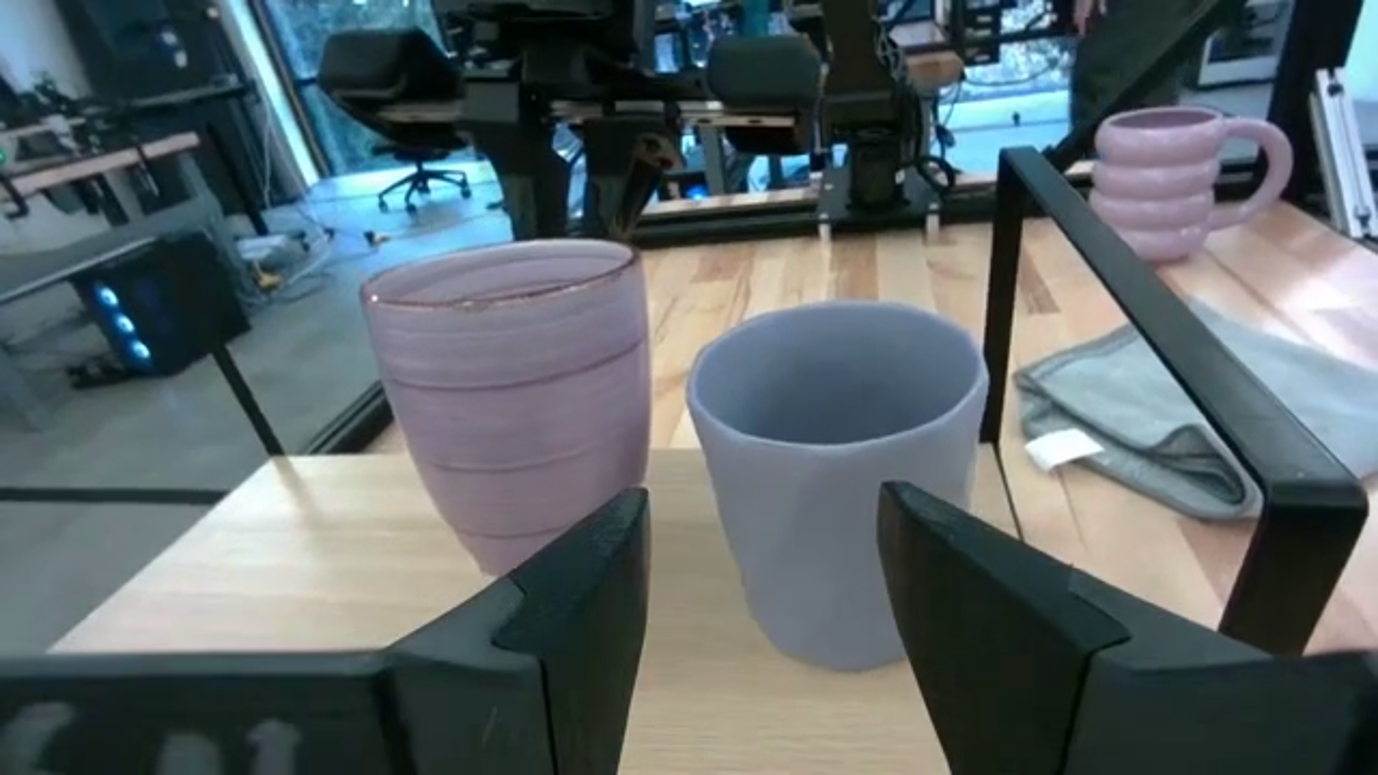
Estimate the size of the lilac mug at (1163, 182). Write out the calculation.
Real size ~ 15.0 cm
Edges: (1092, 176), (1278, 193)
Size in the image = sqrt((1278 - 1092)**2 + (193 - 176)**2) = 187 px
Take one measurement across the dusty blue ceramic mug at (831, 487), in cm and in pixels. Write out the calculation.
Real size ~ 7.6 cm
Edges: (722, 518), (975, 447)
Size in the image = sqrt((975 - 722)**2 + (518 - 447)**2) = 263 px
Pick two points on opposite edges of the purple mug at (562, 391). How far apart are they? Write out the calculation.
Real size ~ 7.8 cm
Edges: (403, 432), (649, 370)
Size in the image = sqrt((649 - 403)**2 + (432 - 370)**2) = 254 px
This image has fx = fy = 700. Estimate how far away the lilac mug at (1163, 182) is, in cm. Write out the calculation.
Distance = focal length * real size / size in the image = 700 * 15.0 / 187 = 56.1 cm
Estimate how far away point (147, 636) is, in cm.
30.4
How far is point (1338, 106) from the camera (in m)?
0.597
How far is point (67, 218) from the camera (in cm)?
306.6
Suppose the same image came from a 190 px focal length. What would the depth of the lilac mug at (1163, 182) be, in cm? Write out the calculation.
Distance = focal length * real size / size in the image = 190 * 15.0 / 187 = 15.2 cm
